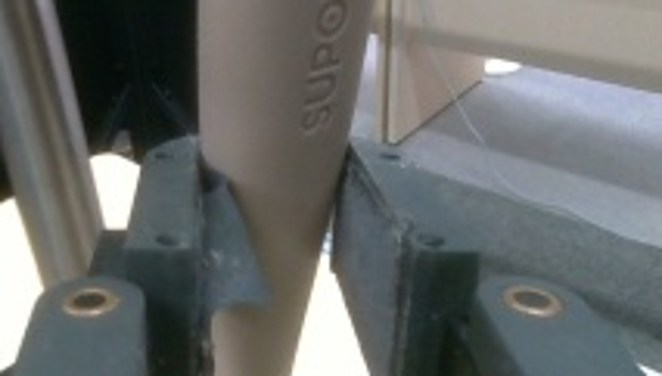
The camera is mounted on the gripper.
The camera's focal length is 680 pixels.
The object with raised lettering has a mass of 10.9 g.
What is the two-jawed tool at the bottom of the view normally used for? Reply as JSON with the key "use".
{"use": "gripping and holding objects"}
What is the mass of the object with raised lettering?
The object with raised lettering has a mass of 10.9 g.
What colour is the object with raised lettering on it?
Beige
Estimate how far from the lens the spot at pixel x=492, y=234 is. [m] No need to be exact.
The depth is 1.8 meters.
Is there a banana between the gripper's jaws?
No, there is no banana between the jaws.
